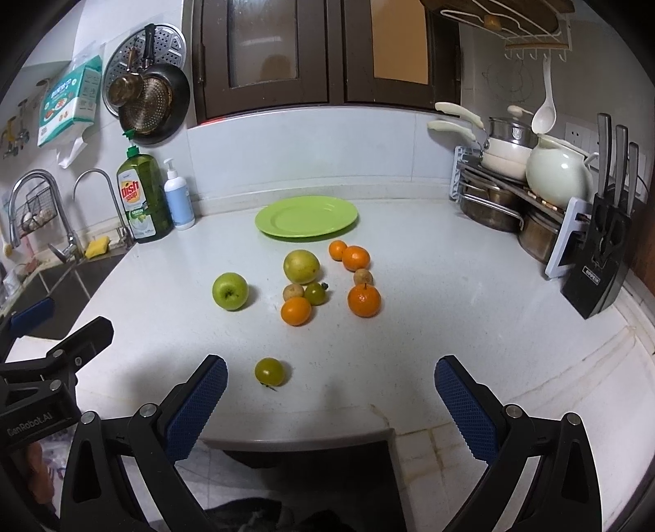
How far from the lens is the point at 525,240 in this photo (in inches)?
17.21

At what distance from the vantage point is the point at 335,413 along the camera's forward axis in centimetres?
21.2

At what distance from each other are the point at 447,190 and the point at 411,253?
37.5cm

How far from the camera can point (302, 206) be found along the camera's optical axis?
0.599 m

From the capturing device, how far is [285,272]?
35.7cm

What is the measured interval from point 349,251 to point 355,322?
0.119m

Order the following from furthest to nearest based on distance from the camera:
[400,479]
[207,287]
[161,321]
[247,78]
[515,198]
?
[247,78] > [515,198] > [207,287] > [161,321] > [400,479]

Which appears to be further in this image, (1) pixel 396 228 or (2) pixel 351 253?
(1) pixel 396 228

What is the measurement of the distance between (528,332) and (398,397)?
220 millimetres

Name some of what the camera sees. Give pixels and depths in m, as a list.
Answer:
- small green tomato [269, 370]: 0.227 m
- counter [450, 327]: 0.291 m

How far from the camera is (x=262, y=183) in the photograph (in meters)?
0.613

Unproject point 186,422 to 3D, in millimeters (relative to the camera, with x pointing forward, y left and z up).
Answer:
(66, 50, -48)

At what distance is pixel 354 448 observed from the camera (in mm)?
199

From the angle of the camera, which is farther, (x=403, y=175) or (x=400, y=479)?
(x=403, y=175)

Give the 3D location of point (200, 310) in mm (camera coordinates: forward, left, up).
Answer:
(327, 188, -43)

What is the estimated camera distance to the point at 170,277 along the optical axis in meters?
0.394

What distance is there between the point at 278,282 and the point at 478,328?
293mm

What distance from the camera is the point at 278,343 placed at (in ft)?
0.925
